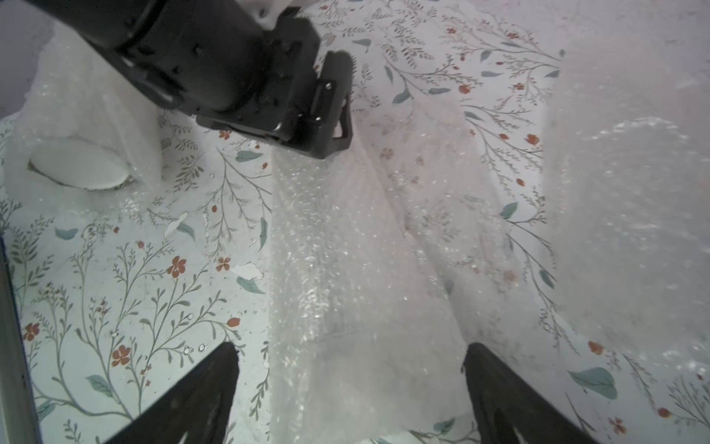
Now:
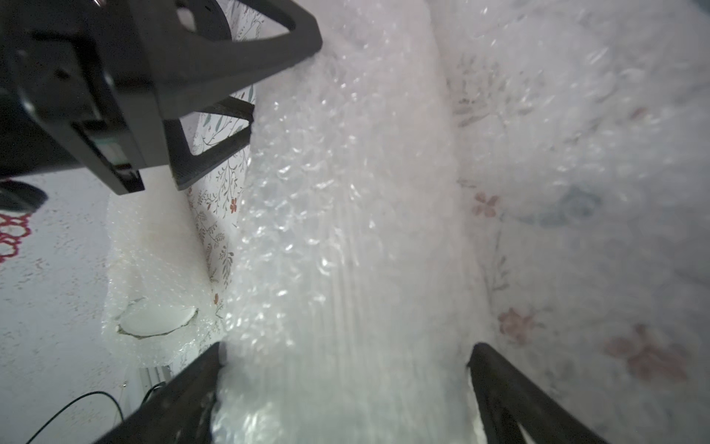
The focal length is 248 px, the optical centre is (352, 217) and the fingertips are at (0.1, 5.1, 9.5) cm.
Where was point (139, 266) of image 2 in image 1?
[109, 111]
